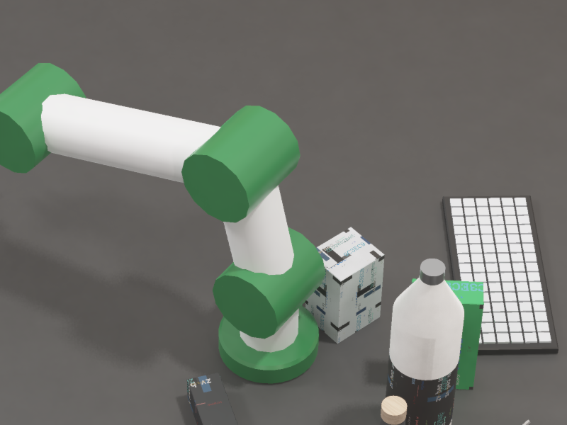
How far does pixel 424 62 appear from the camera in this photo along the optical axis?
3.039 metres

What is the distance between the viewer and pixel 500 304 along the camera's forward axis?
2641mm

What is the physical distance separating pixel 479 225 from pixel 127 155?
1.938 feet

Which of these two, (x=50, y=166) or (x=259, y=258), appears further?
(x=50, y=166)

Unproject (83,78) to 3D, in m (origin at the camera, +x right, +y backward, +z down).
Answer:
(-0.314, -2.999, -0.212)

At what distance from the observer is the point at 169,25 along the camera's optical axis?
309.6cm

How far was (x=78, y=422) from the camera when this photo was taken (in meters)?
2.502

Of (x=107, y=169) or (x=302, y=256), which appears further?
(x=107, y=169)

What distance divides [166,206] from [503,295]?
1.684ft

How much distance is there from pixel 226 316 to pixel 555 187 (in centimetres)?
60.4

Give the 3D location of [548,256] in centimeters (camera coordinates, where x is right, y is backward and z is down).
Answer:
(38.0, -273.4, 6.3)

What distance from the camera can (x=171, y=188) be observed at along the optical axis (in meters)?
2.822

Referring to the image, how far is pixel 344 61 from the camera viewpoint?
303.8 cm

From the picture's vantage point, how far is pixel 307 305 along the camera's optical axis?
2623 millimetres

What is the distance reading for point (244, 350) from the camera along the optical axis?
254.9 centimetres

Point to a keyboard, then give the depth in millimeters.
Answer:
[505, 270], 2689 millimeters

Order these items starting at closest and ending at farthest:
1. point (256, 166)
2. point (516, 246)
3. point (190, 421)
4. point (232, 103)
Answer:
point (256, 166)
point (190, 421)
point (516, 246)
point (232, 103)

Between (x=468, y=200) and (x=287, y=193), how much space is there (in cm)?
26.8
